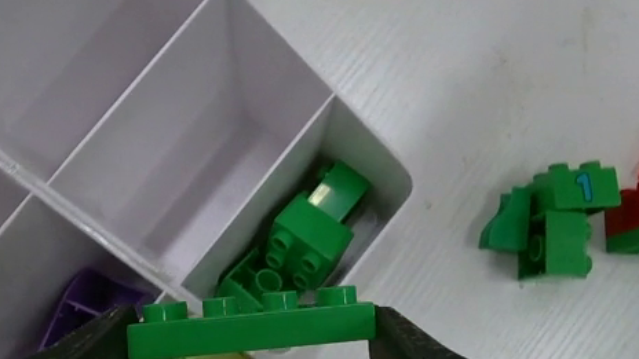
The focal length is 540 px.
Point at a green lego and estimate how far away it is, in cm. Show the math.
Pixel: (168, 334)
Edges: (128, 334), (373, 310)
Apparent size = √((373 - 128)² + (334 - 310)²) = 246 px
True size ≈ 6.1 cm
Distance from the camera = focal length · true size / apparent size = 540 · 6.1 / 246 = 13.4 cm
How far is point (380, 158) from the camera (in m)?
0.220
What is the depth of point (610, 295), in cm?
27.9
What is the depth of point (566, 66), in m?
0.294
